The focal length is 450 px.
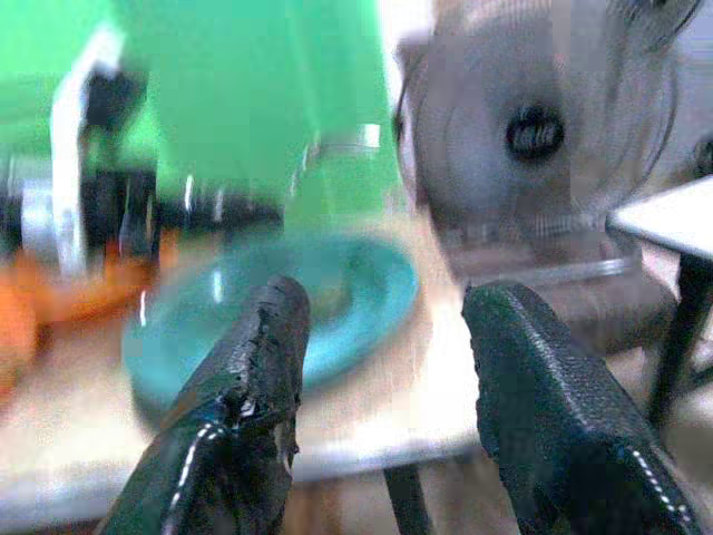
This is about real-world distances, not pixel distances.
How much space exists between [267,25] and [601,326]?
690 millimetres

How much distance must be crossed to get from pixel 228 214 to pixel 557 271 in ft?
2.417

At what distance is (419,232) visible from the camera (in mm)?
513

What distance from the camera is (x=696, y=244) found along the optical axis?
1.328 ft

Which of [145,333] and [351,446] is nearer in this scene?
[351,446]

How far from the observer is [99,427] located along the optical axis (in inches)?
12.61

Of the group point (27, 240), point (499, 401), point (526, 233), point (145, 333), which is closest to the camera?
point (499, 401)

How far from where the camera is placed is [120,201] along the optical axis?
0.846 feet

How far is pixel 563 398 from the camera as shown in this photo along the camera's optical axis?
0.062 meters

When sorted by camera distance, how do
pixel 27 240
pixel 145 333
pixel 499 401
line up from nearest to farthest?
pixel 499 401, pixel 27 240, pixel 145 333

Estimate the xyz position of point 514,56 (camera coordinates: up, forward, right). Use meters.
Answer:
(0.331, 0.710, 0.253)

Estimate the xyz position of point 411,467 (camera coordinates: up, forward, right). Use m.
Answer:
(-0.121, 0.268, 0.034)

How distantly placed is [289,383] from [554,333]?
0.046 meters

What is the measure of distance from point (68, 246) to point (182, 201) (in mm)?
67

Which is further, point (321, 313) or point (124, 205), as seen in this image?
point (321, 313)

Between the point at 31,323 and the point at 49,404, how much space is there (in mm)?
108

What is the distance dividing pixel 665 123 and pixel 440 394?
0.895 m

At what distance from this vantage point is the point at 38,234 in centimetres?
24.3

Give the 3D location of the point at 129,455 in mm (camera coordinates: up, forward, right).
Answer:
(-124, 292, -146)

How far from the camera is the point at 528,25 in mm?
692

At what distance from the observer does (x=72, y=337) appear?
43.7cm

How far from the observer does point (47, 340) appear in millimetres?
440

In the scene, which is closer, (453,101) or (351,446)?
(351,446)
